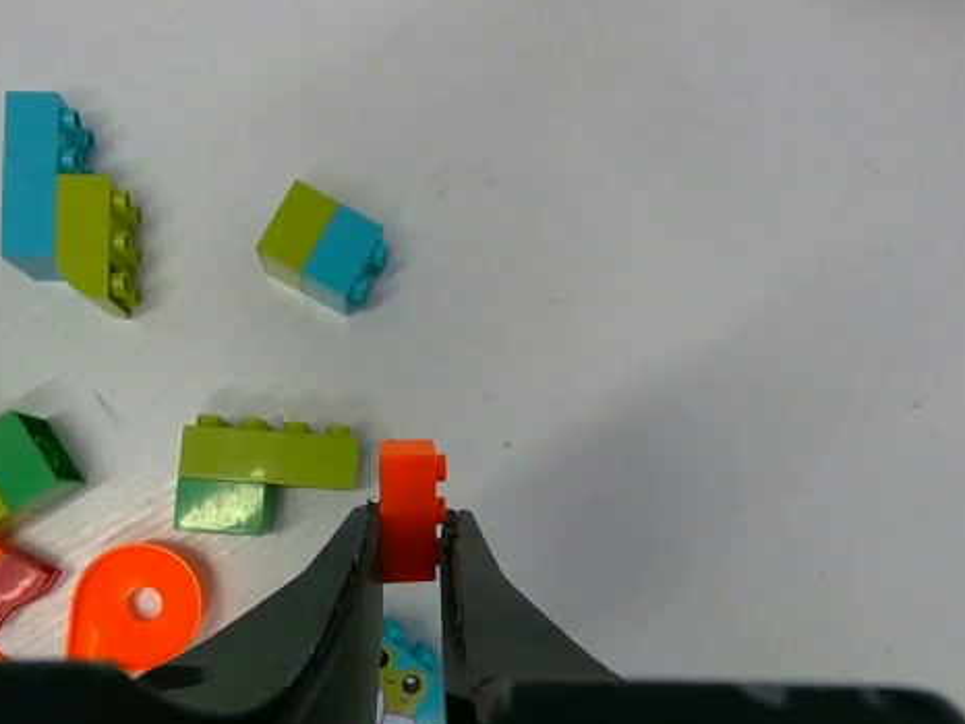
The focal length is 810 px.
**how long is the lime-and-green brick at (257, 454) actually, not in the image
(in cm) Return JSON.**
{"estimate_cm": 6.2}

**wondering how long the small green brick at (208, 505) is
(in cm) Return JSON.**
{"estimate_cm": 3.4}

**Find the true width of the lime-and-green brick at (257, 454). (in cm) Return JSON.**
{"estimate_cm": 2.0}

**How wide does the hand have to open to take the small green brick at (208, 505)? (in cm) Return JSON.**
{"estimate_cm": 1.8}

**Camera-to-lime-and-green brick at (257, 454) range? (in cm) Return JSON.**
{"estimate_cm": 29.4}

